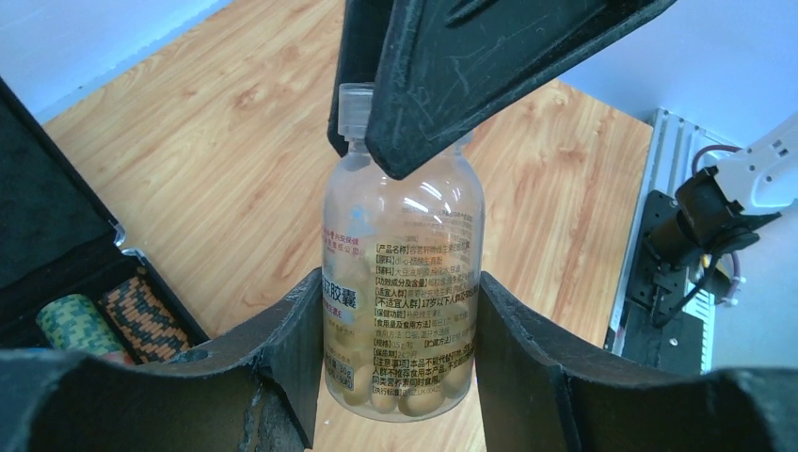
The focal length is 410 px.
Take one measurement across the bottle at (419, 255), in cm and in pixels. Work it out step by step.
Physical size ≈ 4.6 cm
Endpoints: (323, 248), (480, 260)
Size in the image = √((480 - 323)² + (260 - 248)²) = 157 px
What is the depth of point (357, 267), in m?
0.111
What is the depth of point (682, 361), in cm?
47.7
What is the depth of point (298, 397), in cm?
9.8
